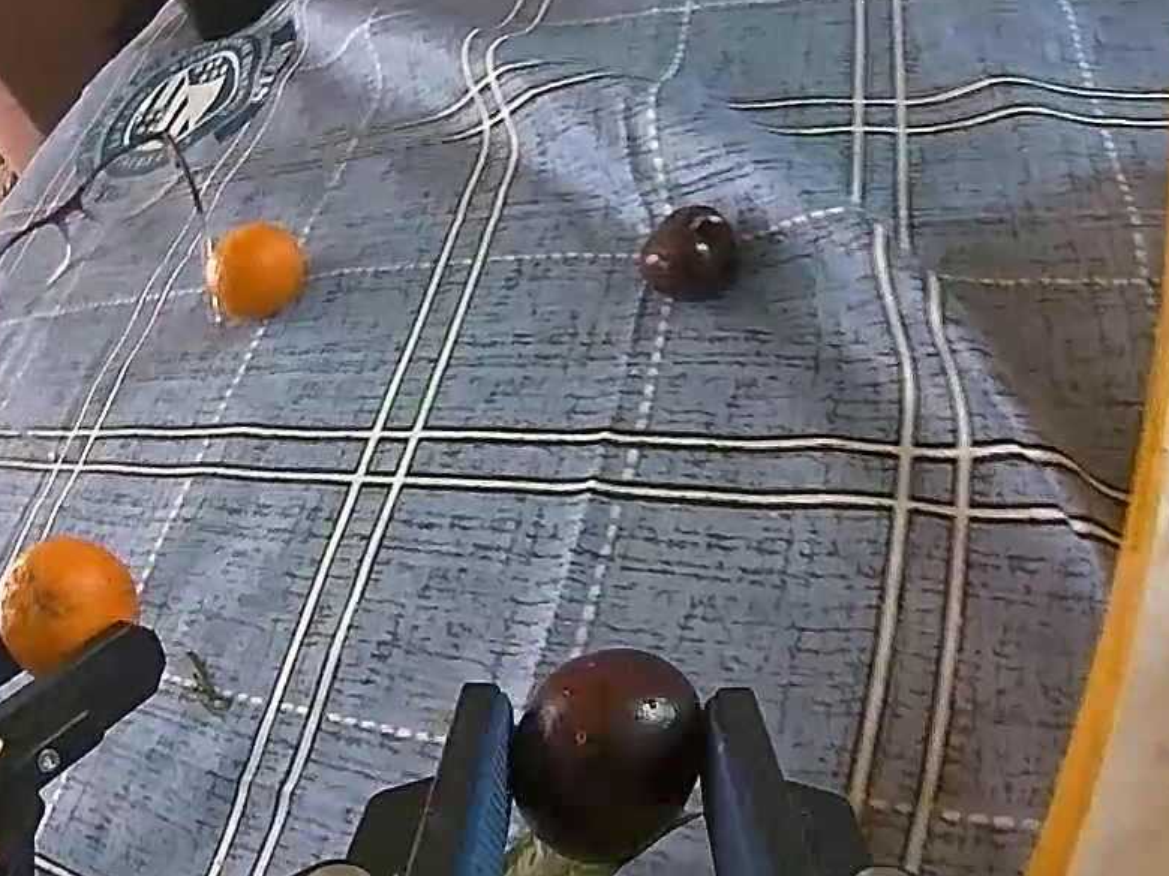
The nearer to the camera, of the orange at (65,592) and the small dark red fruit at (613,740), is the small dark red fruit.
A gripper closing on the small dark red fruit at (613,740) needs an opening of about 0.023 metres.
